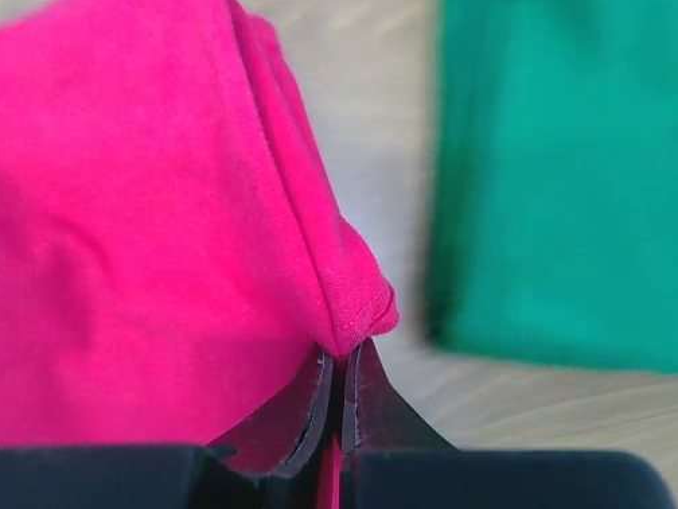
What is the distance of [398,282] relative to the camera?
0.237 meters

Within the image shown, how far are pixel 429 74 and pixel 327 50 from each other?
1.87 inches

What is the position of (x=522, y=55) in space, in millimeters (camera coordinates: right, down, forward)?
(74, -80, 215)

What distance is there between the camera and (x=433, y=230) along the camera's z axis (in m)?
0.239

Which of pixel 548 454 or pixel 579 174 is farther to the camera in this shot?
pixel 579 174

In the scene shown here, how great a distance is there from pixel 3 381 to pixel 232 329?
0.088 metres

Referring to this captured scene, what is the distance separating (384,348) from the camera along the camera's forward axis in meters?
0.235

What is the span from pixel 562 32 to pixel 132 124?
0.173 meters

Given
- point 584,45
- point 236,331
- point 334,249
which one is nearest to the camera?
point 334,249

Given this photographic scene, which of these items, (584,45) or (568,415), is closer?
(584,45)

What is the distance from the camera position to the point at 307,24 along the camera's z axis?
22.9cm

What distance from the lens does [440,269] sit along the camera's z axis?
0.748 feet

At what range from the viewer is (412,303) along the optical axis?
0.239 m

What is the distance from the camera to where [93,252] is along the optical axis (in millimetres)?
200

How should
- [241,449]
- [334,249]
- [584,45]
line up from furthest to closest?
[584,45] > [334,249] > [241,449]

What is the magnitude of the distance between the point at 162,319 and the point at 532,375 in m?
0.174

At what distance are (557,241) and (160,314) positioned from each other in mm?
161

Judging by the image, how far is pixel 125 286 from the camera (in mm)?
199

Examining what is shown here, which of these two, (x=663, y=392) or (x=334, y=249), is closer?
(x=334, y=249)

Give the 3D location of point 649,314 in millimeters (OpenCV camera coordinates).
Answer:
(141, 27, 232)

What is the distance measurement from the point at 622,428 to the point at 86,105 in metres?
0.289

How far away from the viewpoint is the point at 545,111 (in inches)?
8.57

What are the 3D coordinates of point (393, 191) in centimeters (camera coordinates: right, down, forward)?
(2.4, -2.8, 23.8)
